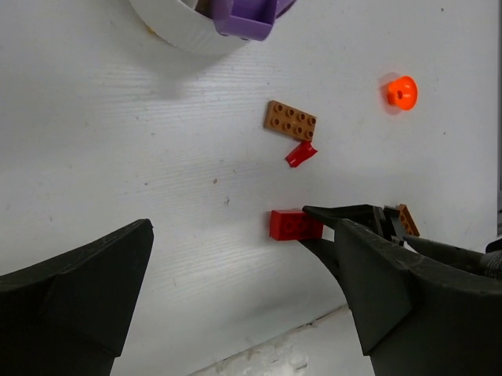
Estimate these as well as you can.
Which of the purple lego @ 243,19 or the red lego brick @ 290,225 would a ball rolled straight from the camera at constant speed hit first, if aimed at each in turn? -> the purple lego
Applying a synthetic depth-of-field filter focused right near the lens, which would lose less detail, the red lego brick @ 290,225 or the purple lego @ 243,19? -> the purple lego
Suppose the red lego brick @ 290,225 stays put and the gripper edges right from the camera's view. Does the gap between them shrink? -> yes
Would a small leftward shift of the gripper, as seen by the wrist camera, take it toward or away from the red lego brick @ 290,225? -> away from
